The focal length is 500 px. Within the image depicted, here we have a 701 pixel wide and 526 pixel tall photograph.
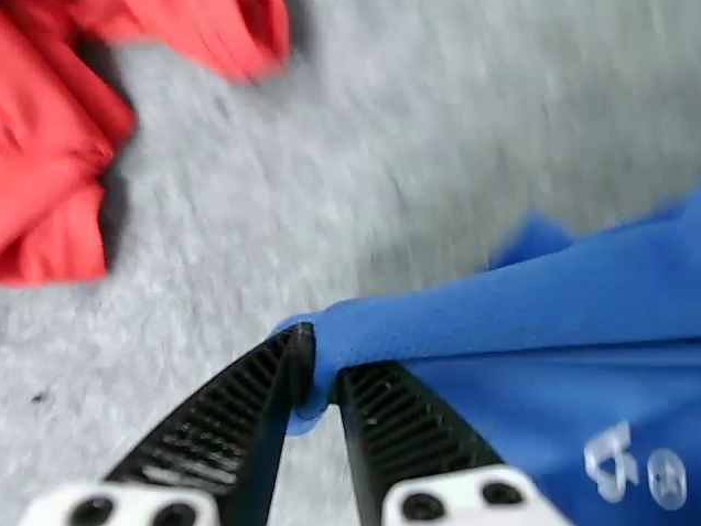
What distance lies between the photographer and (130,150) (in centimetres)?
20.4

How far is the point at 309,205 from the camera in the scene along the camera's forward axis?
7.44 inches

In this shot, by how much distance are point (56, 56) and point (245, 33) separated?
0.247 feet

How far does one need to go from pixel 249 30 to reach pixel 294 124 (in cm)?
3.5

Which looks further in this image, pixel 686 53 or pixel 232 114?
pixel 232 114

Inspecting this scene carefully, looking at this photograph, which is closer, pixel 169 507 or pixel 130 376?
pixel 169 507

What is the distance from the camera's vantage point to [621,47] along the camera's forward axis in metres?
0.164

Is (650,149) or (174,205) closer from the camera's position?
(650,149)

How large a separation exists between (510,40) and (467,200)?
0.055 metres

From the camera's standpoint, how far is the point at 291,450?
195mm

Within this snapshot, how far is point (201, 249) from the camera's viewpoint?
200mm

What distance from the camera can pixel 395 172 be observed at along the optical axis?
18.1 centimetres

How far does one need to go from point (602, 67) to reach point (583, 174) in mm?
35

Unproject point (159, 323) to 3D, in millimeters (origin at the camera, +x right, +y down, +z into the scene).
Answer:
(-79, 25, 205)

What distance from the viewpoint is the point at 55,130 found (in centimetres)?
18.0

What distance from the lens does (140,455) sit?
0.084 m

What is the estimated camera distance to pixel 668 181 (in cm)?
16.3

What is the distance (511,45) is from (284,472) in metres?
0.176

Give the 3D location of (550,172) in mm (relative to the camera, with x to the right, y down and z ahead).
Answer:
(67, -30, 170)

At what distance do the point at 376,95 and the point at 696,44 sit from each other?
10.2 centimetres

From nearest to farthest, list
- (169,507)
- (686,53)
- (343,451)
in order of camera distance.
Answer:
(169,507), (686,53), (343,451)

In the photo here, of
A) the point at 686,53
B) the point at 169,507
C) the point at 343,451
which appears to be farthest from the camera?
the point at 343,451

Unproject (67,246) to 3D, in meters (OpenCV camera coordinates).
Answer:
(-0.110, -0.006, 0.193)
